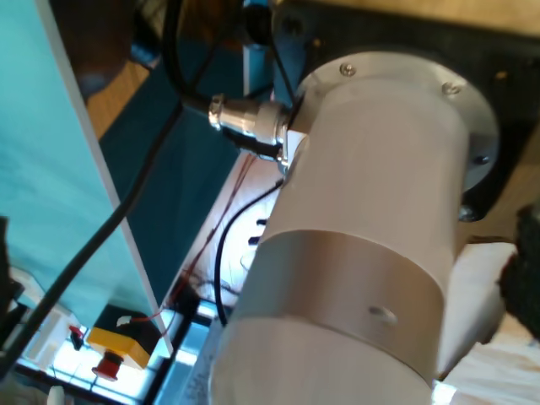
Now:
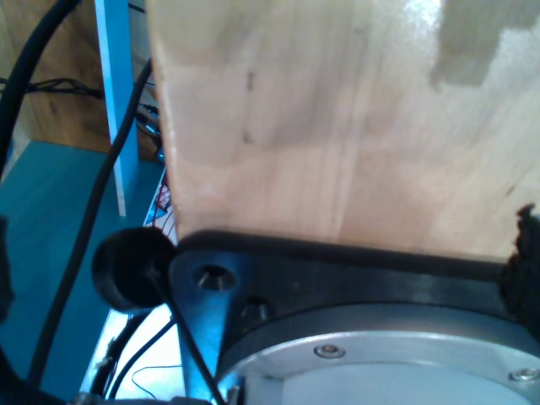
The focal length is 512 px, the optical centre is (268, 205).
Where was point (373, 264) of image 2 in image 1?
[372, 17]
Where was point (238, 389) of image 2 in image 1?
[300, 97]
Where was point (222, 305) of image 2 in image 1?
[296, 44]
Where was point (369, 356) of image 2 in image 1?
[366, 71]
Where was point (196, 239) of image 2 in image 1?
[285, 1]
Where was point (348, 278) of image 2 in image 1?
[360, 25]
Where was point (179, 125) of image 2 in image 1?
out of view
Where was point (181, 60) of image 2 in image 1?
out of view
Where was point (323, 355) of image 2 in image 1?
[345, 73]
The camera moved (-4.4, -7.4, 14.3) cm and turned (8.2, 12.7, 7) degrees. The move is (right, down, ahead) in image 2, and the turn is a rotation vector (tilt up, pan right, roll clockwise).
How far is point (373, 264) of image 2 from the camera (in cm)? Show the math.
Same point in image 1: (372, 17)
Lens distortion: small
Without the rotation = (372, 17) rotated by (-8.2, -12.7, -7) degrees = (237, 95)
Shift in y = 95 - 264 = -169 px
Pixels from centre = 95 - 205 = -110 px
Depth = (focal length * move down - pixels from centre * move ahead) / shift = (512 * (-7.4) - (-110) * 14.3) / (-169) = (-3788.8 - (-1573)) / (-169) = -2215.8 / (-169) = 13.1 cm
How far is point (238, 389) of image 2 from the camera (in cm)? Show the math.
Same point in image 1: (300, 97)
Lens distortion: small
Without the rotation = (300, 97) rotated by (-8.2, -12.7, -7) degrees = (177, 175)
Shift in y = 175 - 389 = -214 px
Pixels from centre = 175 - 205 = -30 px
Depth = (focal length * move down - pixels from centre * move ahead) / shift = (512 * (-7.4) - (-30) * 14.3) / (-214) = (-3788.8 - (-429)) / (-214) = -3359.8 / (-214) = 15.7 cm
